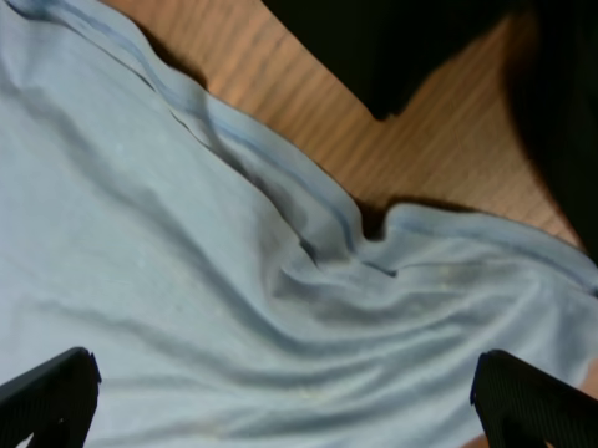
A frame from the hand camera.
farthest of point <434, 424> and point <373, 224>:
Point <434, 424>
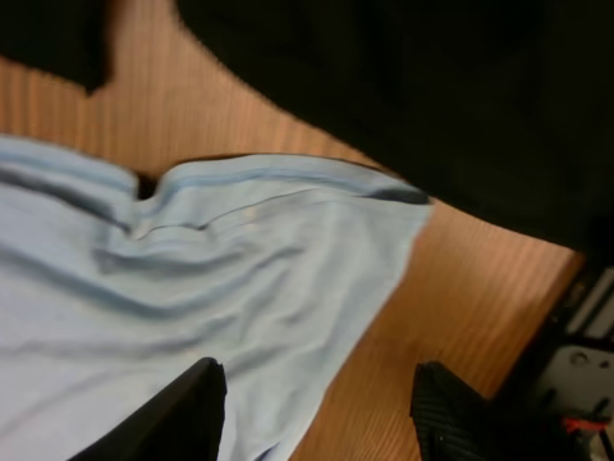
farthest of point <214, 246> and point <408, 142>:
Point <214, 246>
